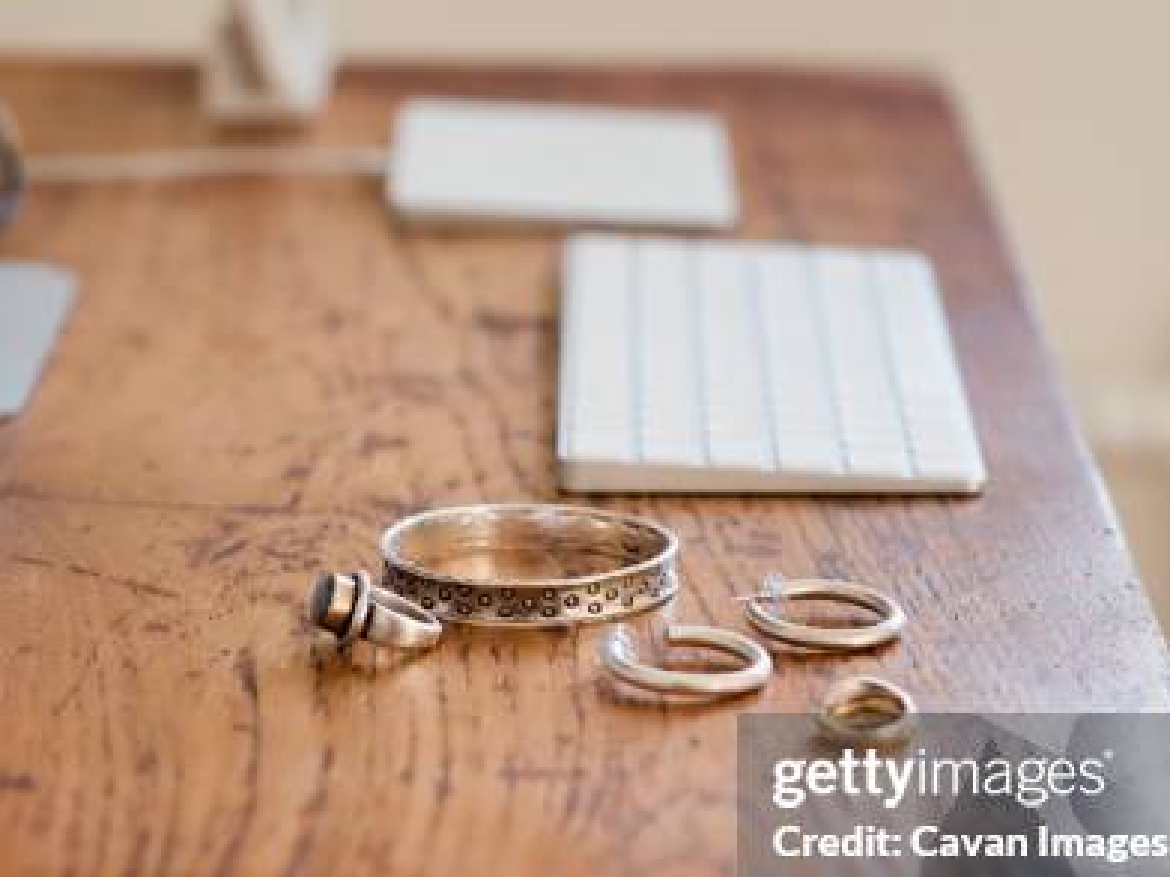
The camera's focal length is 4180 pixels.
(1) Does the white keyboard @ 756,371 appear closer to the camera than the small gold hoop earring @ 825,636 in this picture?
Solution: nope
(2) What distance is the spot at 825,290 from the camera at? No need to be exact.
Solution: about 124 centimeters
(3) Could you work out the distance between the small gold hoop earring @ 825,636 and the white keyboard @ 756,371? No need to be exact.
Solution: about 20 centimeters
(4) If I'm looking through this camera, how far away is the spot at 476,809? No need to be exact.
Solution: about 88 centimeters
(5) What is the distance between the camera and the spot at 750,854? No need to be exact.
Solution: about 87 centimeters
(6) Distance, the spot at 825,290 to the spot at 476,809? No need to be exact.
Solution: about 39 centimeters
(7) what is distance of the spot at 1046,762 to the camera
No need to be exact.
Solution: about 90 centimeters
(8) Between the spot at 1046,762 and the spot at 750,854, how far is it? No need to be exact.
Solution: about 8 centimeters
